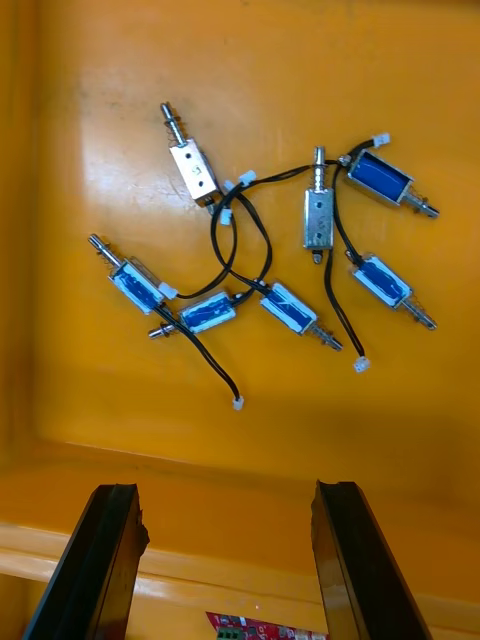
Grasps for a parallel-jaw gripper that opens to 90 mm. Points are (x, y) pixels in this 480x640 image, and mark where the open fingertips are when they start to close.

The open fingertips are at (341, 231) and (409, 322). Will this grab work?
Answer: No

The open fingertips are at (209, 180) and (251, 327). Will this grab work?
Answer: No

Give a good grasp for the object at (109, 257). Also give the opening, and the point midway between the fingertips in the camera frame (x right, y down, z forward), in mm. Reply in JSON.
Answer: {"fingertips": [[262, 241], [296, 363]], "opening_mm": 72, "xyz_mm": [27, -4, 219]}

